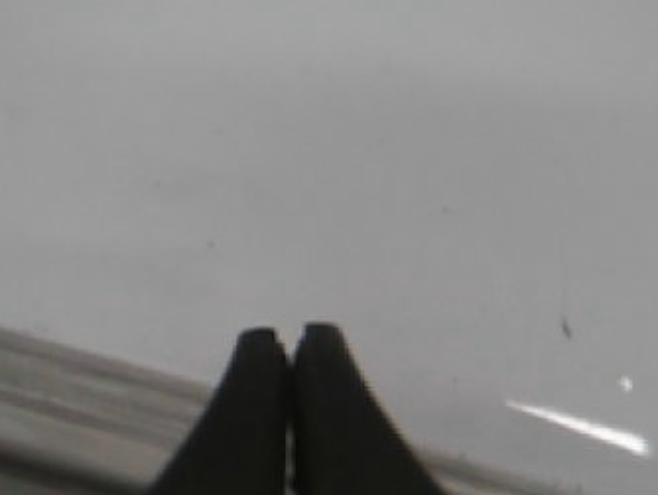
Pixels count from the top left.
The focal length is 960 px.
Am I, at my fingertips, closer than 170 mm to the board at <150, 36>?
yes
